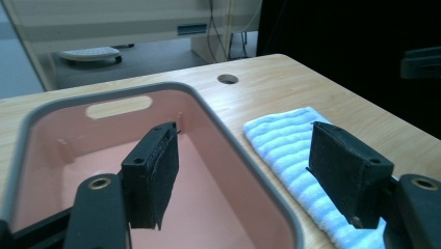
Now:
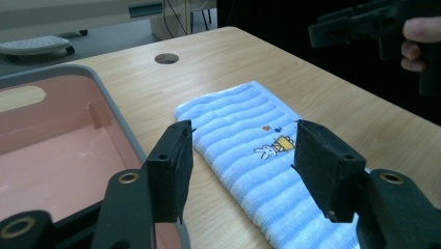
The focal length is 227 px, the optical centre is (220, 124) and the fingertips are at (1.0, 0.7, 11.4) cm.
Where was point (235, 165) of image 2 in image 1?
[302, 177]
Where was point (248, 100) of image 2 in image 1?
[305, 123]
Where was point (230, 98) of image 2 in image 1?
[290, 119]
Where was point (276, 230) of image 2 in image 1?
[342, 235]
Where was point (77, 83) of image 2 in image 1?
[177, 96]
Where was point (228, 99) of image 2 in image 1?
[288, 120]
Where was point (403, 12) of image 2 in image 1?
out of view
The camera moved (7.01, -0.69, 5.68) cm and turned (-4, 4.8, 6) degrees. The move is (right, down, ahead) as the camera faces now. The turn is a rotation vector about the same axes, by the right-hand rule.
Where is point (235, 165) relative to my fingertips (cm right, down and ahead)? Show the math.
In image 1: (302, 177)
Lens distortion: small
With the camera's turn undone = (302, 177) rotated by (4, -4.8, -6) degrees = (284, 152)
Shift in x = 284 - 235 = 49 px
Pixels from centre = 284 - 220 = 64 px
Depth = (focal length × move right - pixels from centre × move ahead) / shift = (227 × 7.01 - 64 × 5.68) / 49 = (1591.27 - 363.52) / 49 = 1227.75 / 49 = 25.1 cm
Right of the camera = (x - centre x) × depth / focal length = (235 - 220) × 25.1 / 227 = 1.7 cm
Down from the camera = (y - centre y) × depth / focal length = (165 - 124) × 25.1 / 227 = 4.5 cm
From the fingertips = (right, down, depth) - fingertips = (1.7, 4.5, 25.1) - (1.0, 0.7, 11.4) = (0.7, 3.8, 13.7) cm
Between the fingers? no
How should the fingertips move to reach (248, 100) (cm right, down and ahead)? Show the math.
In image 1: (305, 123)
Lens distortion: small
With the camera's turn undone = (305, 123) rotated by (4, -4.8, -6) degrees = (283, 100)
Shift in x = 283 - 248 = 35 px
Pixels from centre = 283 - 220 = 63 px
Depth = (focal length × move right - pixels from centre × move ahead) / shift = (227 × 7.01 - 63 × 5.68) / 35 = (1591.27 - 357.84) / 35 = 1233.43 / 35 = 35.2 cm
Right of the camera ≈ 4.2 cm
Down from the camera ≈ -3.8 cm
From the fingertips = (right, down, depth) - fingertips = (4.2, -3.8, 35.2) - (1.0, 0.7, 11.4) = (3.2, -4.5, 23.8) cm
Between the fingers? no
